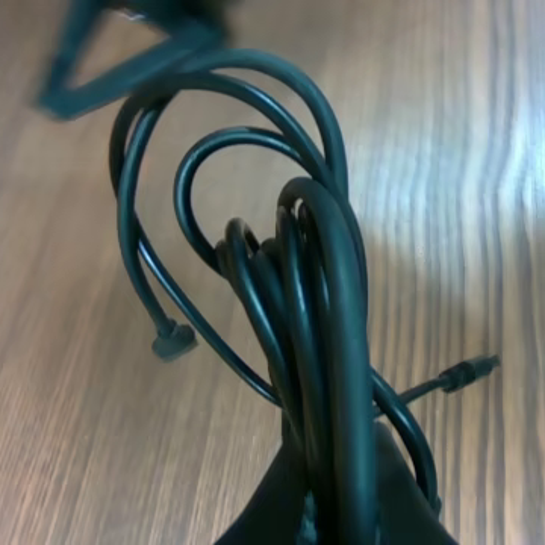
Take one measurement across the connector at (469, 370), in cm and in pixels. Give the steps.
Actual size ≈ 3.5 cm
Opposite edges: (444, 383), (497, 357)
Apparent size = sqrt((497 - 444)^2 + (383 - 357)^2) = 59 px
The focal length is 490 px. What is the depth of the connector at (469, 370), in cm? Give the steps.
Depth = focal length * actual size / apparent size = 490 * 3.5 / 59 = 29.1 cm
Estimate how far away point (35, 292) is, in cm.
30.9
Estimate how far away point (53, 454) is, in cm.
27.3
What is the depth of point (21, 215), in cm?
33.0
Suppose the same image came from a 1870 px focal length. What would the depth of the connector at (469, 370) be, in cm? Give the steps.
Depth = focal length * actual size / apparent size = 1870 * 3.5 / 59 = 110.9 cm
